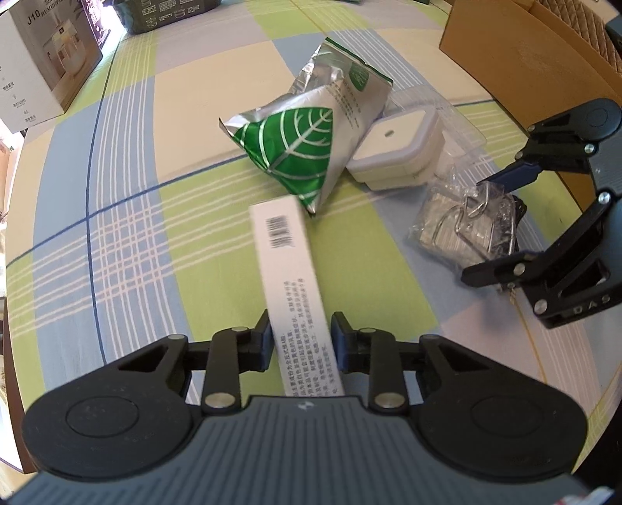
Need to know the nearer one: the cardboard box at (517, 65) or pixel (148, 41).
The cardboard box at (517, 65) is nearer the lens.
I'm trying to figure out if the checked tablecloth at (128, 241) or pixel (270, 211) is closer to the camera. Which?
Pixel (270, 211) is the nearer one.
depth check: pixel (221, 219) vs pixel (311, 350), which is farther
Farther: pixel (221, 219)
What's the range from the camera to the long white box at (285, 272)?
It's 0.140 m away.
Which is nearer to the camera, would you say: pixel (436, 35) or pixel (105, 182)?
Pixel (105, 182) is nearer the lens.
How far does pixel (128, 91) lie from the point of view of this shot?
0.251 m.
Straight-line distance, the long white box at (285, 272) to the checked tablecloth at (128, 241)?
It comes to 0.132 m.
